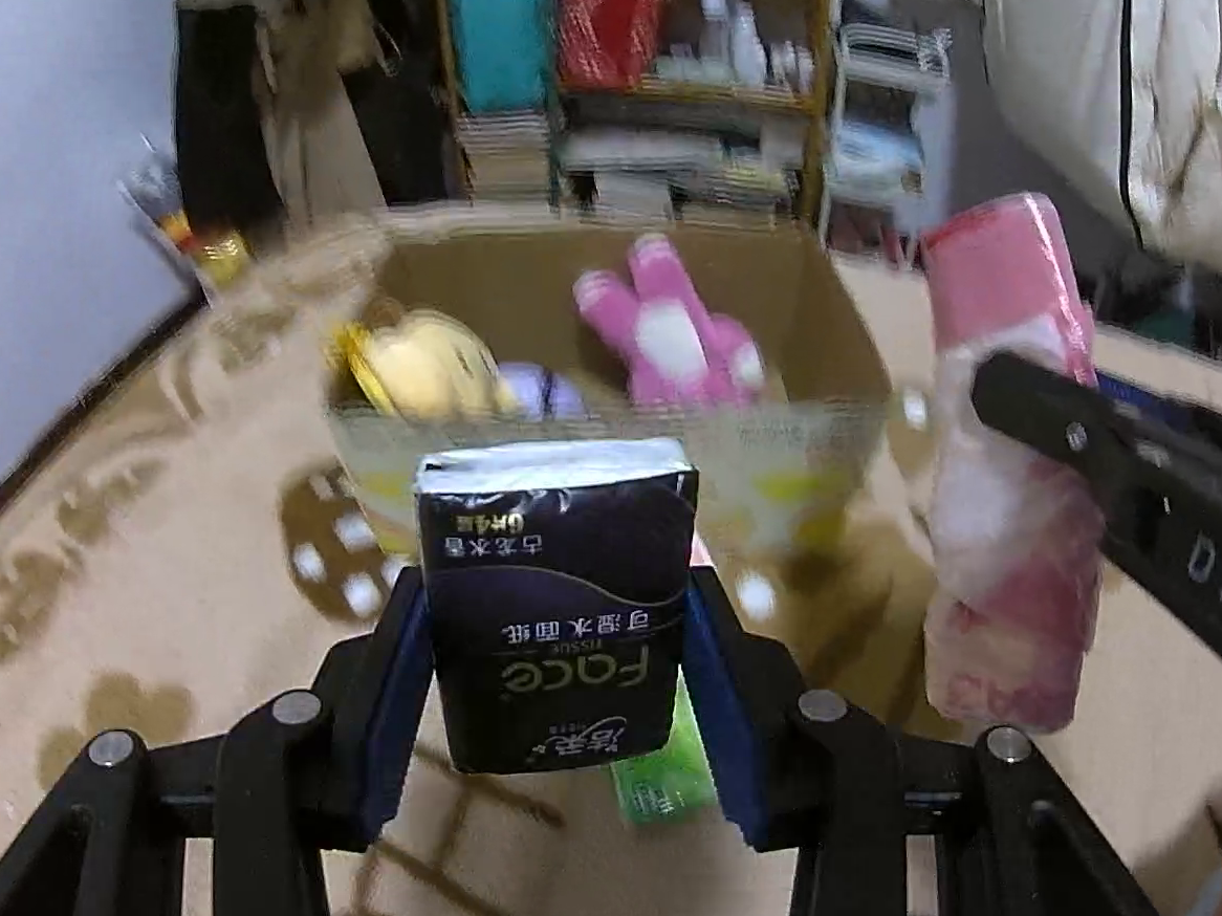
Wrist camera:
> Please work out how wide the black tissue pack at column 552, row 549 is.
approx. 4.3 cm
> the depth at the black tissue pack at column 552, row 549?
approx. 9.9 cm
